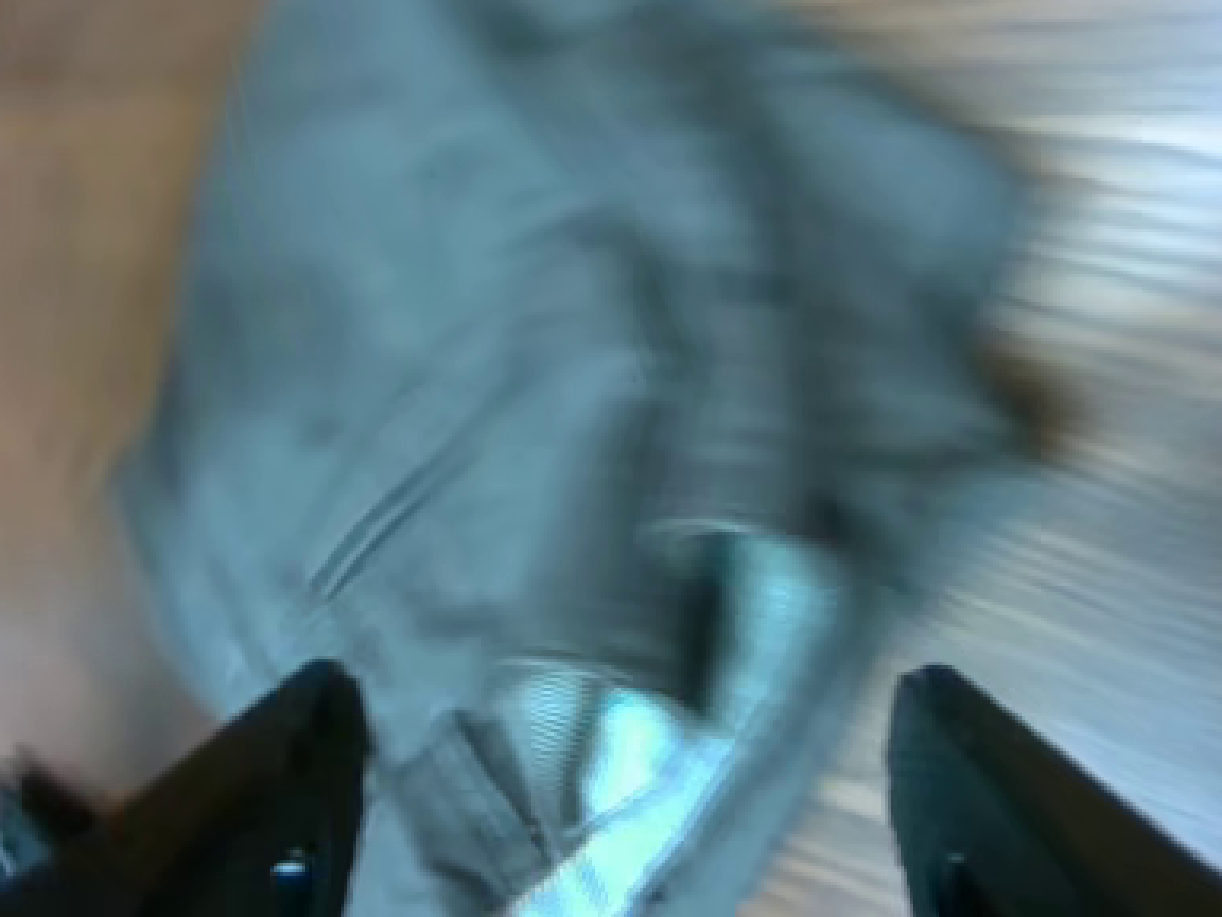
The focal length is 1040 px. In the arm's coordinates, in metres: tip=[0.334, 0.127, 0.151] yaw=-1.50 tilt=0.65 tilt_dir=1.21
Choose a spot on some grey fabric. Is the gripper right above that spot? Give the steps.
Grey fabric: pixel (574, 450)
Going straight down, the gripper lands at: (1045, 398)
Error right in the image ≈ -0.105 m
Error up in the image ≈ -0.022 m
Image right, in the arm's axes = (cos(yaw), sin(yaw)) = (cos(-1.50), sin(-1.50)) = (0.071, -0.997)
Image up, in the arm's axes = (-sin(yaw), cos(yaw)) = (0.997, 0.071)
Move = error right × image right + error up × image up = -0.105 × (0.071, -0.997) + (-0.022) × (0.997, 0.071) = (-0.029, 0.103) m
Goal = tip + move = (0.334, 0.127) + (-0.029, 0.103) = (0.305, 0.230) m
Distance to move = √((-0.029)² + 0.103²) = 0.107 m
Lined up (within 0.02 m)? 0.107 ≥ 0.02, so no
